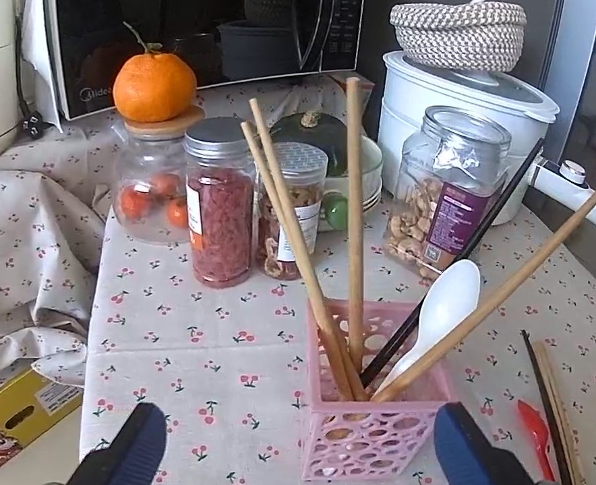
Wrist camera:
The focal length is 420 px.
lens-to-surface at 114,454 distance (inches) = 3.1
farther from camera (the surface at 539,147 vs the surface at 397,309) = surface at 539,147
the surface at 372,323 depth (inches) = 9.6
